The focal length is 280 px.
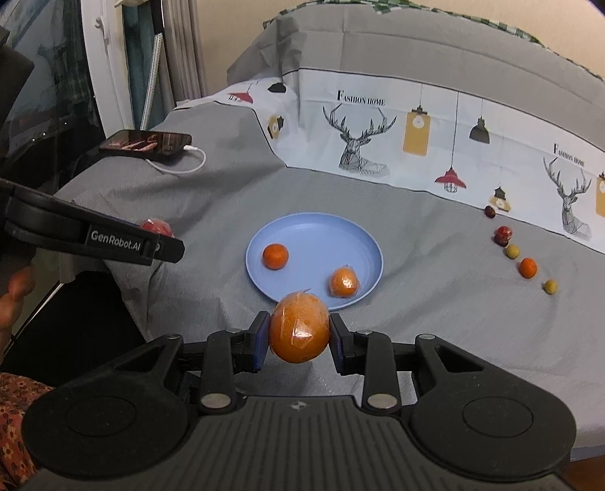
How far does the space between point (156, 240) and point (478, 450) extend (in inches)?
6.64

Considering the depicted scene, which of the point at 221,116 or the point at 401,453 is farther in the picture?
the point at 221,116

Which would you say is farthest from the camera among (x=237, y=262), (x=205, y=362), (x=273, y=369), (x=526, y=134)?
(x=526, y=134)

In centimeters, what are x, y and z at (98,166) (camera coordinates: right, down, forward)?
(-33.3, -14.3, 36.5)

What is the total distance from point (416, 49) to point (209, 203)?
0.650 meters

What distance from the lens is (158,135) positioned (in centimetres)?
41.6

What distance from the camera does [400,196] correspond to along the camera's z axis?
58.1 cm

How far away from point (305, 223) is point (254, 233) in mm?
89

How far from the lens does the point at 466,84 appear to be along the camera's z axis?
1.781ft

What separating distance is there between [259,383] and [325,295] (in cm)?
15.1

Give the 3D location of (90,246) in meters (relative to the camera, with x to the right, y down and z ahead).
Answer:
(-0.096, -0.003, 0.103)

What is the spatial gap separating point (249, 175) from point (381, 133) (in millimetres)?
362

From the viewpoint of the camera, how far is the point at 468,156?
23.41 inches

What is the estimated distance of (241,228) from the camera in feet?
1.599

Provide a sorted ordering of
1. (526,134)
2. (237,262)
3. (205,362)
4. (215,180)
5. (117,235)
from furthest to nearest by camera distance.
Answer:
(526,134) → (215,180) → (237,262) → (117,235) → (205,362)

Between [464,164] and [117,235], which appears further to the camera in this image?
[464,164]

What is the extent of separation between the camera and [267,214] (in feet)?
1.719

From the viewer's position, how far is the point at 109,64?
2.445ft

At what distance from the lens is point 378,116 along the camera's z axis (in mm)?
655

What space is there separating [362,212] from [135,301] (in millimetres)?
429

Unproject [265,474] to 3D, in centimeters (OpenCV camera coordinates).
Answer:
(-0.6, 3.8, 3.7)

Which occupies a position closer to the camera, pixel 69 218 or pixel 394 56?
pixel 69 218

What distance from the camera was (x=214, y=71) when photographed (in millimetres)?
968
